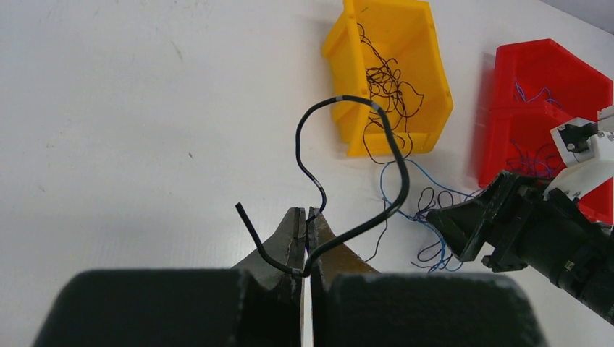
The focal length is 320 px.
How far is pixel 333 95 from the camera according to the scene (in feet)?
1.312

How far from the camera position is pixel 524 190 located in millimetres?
269

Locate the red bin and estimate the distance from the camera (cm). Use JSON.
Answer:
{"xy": [499, 116], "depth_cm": 44.6}

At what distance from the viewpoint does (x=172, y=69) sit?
1.111ft

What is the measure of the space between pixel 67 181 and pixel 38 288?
0.306ft

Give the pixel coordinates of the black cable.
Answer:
[348, 97]

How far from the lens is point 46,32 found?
1.002 feet

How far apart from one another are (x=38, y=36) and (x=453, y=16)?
557mm

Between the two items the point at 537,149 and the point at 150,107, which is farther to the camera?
the point at 537,149

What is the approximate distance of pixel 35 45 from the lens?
300 millimetres

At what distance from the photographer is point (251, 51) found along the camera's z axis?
0.375 metres

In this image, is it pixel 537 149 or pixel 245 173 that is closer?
pixel 245 173

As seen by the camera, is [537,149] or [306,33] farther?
[537,149]

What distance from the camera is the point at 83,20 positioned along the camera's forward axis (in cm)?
31.9

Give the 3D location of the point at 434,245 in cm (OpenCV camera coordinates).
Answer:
(15.9, 8.8, 40.3)

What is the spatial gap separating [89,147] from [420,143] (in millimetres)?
356

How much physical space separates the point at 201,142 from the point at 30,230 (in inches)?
6.49

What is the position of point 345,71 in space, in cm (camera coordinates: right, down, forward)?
(3.9, -12.3, 36.5)

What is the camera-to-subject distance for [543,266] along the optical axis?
264 mm

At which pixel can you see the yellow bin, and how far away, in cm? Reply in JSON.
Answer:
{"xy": [337, 54], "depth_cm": 38.3}
